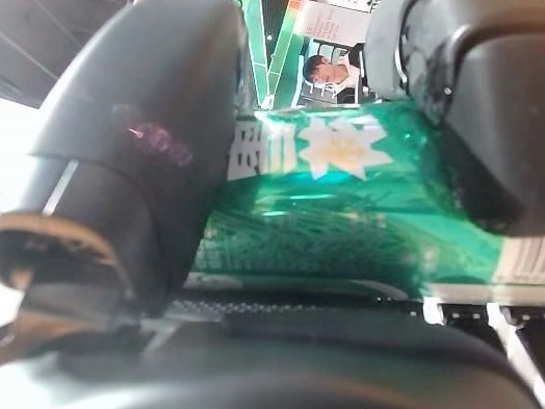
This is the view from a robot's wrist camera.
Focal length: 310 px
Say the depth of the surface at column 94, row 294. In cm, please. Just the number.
4.9
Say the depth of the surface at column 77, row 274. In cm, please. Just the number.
4.8
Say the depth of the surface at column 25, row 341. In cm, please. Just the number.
4.7
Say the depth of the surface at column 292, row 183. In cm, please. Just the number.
7.3
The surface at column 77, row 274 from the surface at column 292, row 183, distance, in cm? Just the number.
4.7
